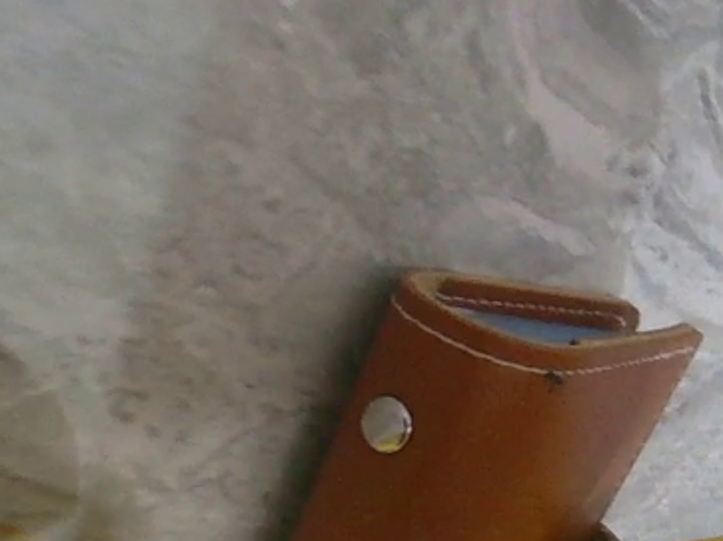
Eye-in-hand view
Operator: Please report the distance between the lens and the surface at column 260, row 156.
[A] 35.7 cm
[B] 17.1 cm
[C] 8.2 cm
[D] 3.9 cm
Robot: [C] 8.2 cm
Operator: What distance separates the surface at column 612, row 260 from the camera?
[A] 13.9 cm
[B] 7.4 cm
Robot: [A] 13.9 cm
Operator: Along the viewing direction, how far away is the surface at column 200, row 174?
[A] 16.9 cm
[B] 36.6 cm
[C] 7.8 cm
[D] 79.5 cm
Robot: [C] 7.8 cm
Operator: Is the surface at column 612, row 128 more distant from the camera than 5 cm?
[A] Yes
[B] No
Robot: [A] Yes
